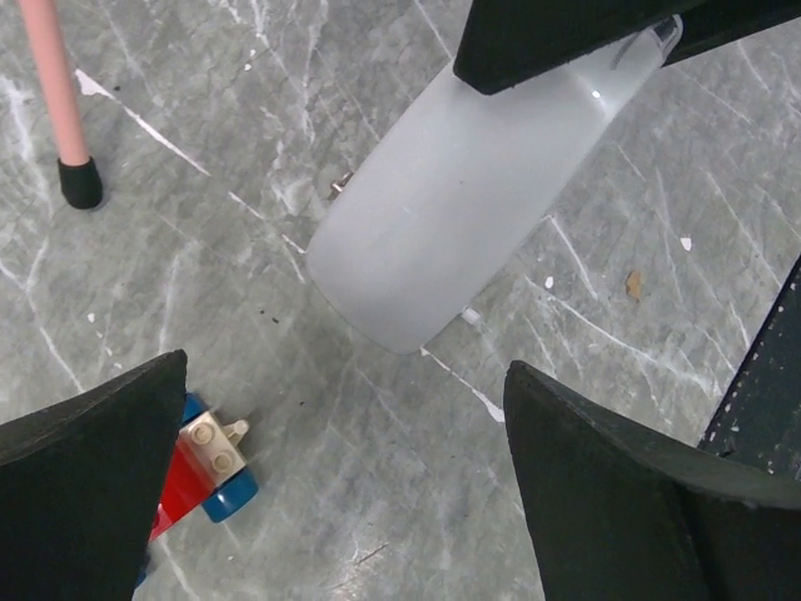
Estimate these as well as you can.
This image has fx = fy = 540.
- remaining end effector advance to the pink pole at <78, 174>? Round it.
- Approximately 0.14 metres.
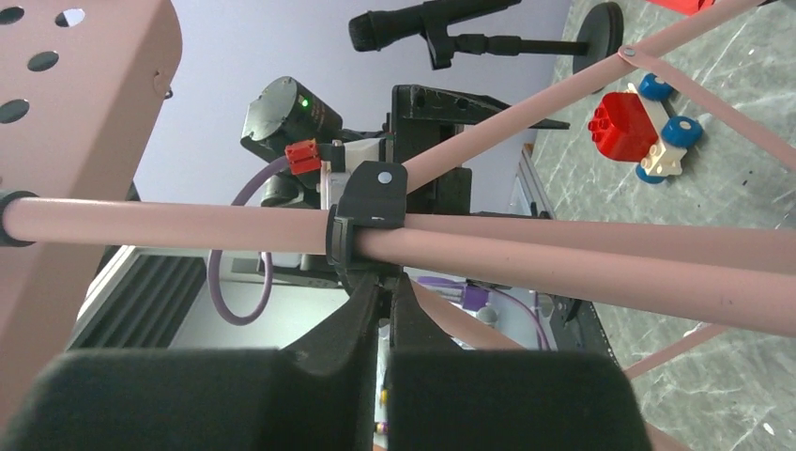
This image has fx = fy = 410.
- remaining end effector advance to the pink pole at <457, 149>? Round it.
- Approximately 0.05 metres.
